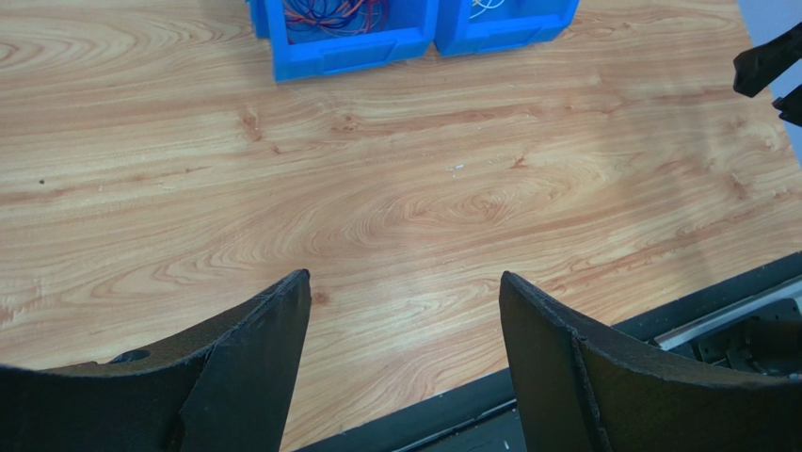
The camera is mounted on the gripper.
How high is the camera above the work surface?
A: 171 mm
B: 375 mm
B
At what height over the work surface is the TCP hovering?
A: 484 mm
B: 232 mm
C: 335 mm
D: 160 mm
B
